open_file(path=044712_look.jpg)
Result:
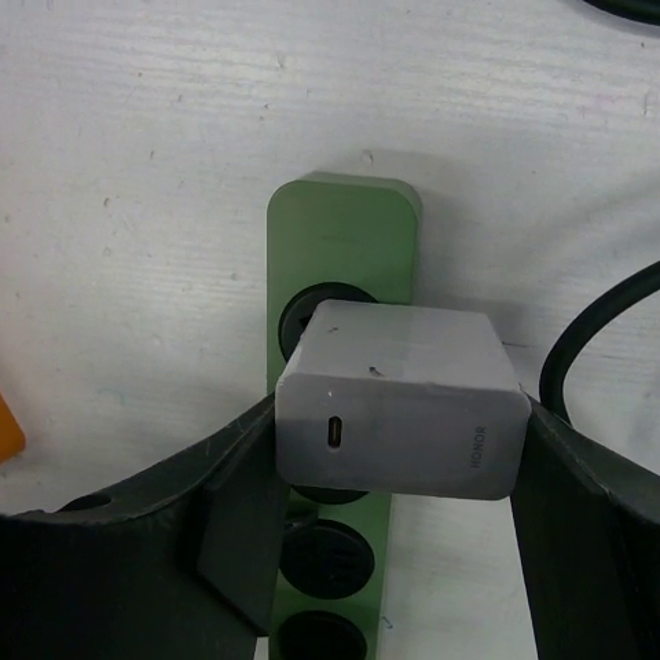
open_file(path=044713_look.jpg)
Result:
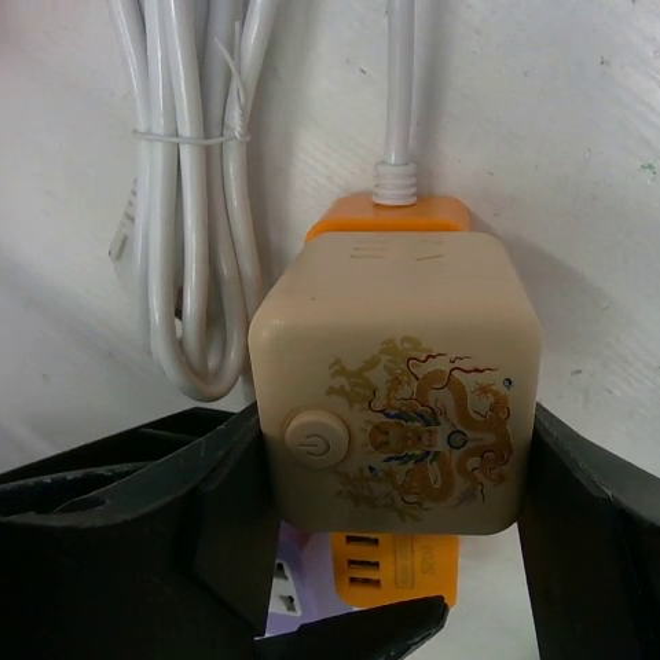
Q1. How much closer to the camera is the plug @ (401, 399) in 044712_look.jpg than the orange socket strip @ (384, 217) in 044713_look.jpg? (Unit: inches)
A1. 1.6

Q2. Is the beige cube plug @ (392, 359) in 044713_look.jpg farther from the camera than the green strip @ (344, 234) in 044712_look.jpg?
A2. no

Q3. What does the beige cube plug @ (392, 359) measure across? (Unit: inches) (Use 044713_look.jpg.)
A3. 2.2

